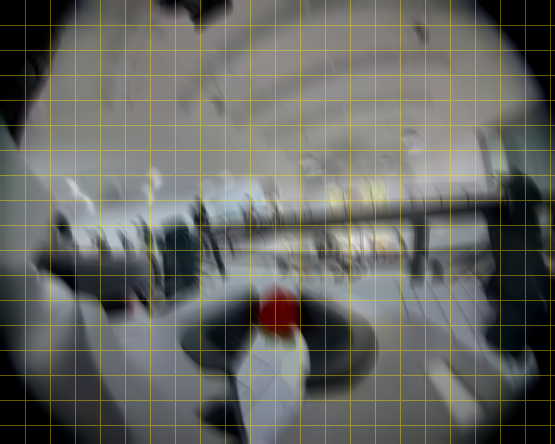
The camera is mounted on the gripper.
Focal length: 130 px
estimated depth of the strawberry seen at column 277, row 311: 0.3 feet
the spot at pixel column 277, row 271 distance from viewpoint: 14.3 feet
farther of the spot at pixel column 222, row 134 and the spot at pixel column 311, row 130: the spot at pixel column 311, row 130
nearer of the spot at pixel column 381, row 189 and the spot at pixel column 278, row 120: the spot at pixel column 278, row 120
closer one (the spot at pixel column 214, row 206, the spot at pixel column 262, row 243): the spot at pixel column 262, row 243
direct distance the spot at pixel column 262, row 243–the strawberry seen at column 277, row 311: 13.4 feet
